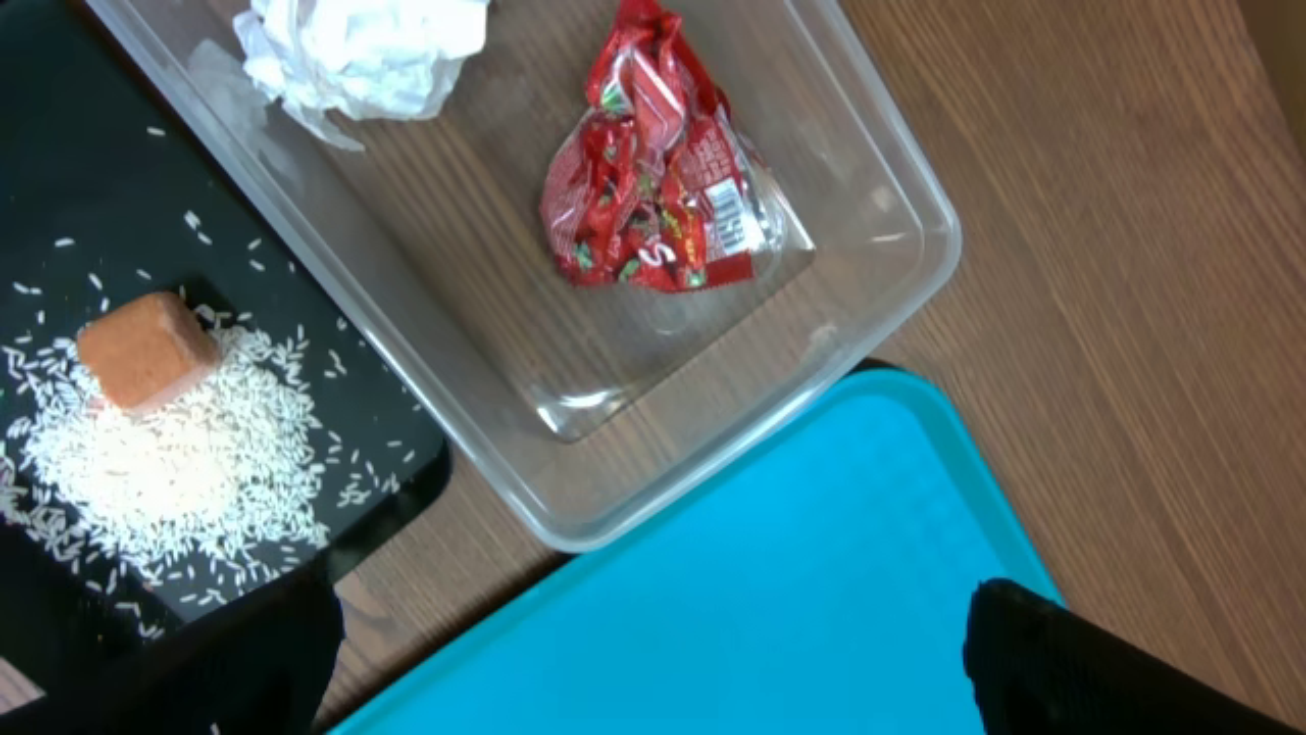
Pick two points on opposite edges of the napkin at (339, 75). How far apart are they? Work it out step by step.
True span ~ 7.4 cm
Opposite edges: (245, 75), (458, 75)
Span in the image = 458 - 245 = 213 px
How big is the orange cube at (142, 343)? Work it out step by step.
True span ~ 3.9 cm
Opposite edges: (118, 309), (176, 392)
Span in the image = sqrt((176 - 118)**2 + (392 - 309)**2) = 101 px
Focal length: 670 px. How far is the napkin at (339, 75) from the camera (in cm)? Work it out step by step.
Distance = focal length * true span / span in the image = 670 * 7.4 / 213 = 23.3 cm
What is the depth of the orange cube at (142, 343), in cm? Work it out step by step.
Distance = focal length * true span / span in the image = 670 * 3.9 / 101 = 25.9 cm
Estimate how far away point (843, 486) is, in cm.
34.5
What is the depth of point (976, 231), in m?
0.343
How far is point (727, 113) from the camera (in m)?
0.300
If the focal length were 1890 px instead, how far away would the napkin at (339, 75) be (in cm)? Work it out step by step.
Distance = focal length * true span / span in the image = 1890 * 7.4 / 213 = 65.7 cm
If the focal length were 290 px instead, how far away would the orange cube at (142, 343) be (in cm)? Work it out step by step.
Distance = focal length * true span / span in the image = 290 * 3.9 / 101 = 11.2 cm
